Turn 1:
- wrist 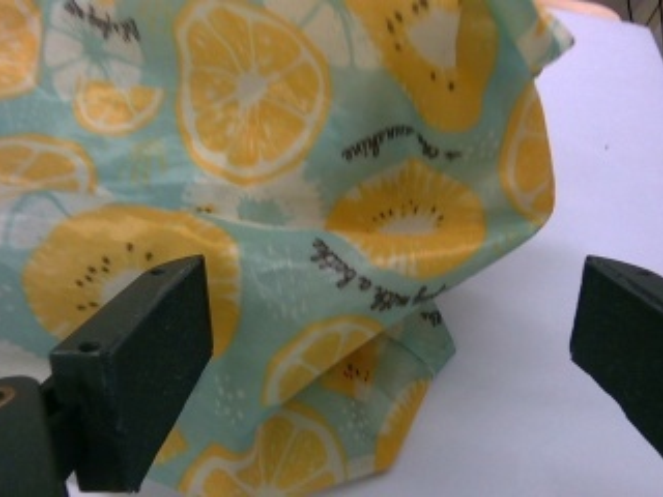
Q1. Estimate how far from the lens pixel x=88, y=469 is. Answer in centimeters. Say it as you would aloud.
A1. Seven centimetres

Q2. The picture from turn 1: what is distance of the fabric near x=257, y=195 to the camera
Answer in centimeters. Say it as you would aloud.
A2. Thirteen centimetres

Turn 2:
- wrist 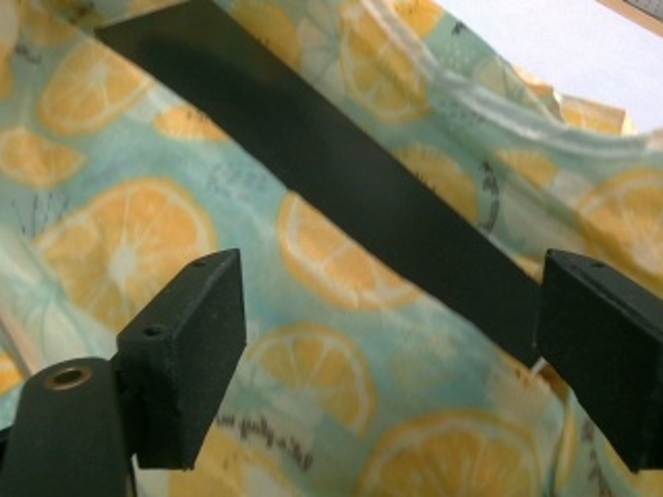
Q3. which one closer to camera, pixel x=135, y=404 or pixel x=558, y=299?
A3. Pixel x=135, y=404

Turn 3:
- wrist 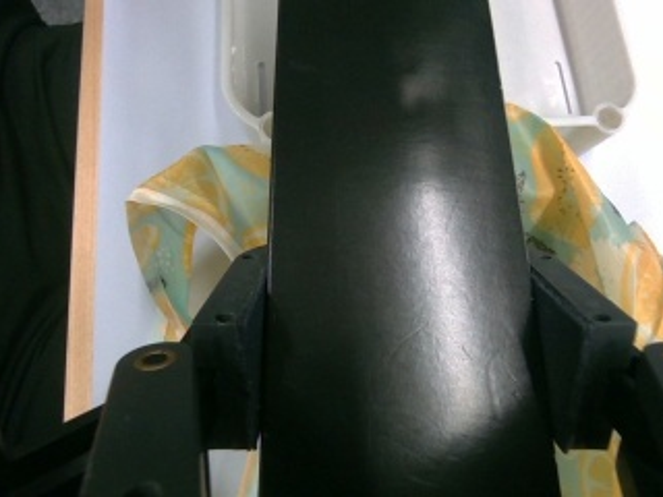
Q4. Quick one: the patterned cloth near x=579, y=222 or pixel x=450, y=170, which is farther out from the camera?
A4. The patterned cloth near x=579, y=222

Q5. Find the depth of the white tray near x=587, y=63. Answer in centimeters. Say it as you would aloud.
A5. Twenty-five centimetres

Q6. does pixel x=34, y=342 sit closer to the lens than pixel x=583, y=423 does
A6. No

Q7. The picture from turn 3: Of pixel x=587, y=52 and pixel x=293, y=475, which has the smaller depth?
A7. Pixel x=293, y=475

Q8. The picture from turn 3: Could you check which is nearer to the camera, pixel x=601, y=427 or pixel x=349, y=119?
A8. Pixel x=601, y=427

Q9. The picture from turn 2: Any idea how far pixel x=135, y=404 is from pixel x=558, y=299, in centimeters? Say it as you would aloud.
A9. Eight centimetres

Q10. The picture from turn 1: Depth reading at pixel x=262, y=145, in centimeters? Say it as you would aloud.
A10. Thirteen centimetres

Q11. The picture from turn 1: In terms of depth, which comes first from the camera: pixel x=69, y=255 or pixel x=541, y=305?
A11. Pixel x=69, y=255

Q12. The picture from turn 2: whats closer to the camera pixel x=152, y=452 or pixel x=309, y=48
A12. Pixel x=152, y=452

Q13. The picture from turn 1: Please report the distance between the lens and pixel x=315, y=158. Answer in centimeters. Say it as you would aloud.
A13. Twelve centimetres

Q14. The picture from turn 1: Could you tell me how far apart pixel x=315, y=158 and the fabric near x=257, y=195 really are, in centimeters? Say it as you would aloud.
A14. Two centimetres

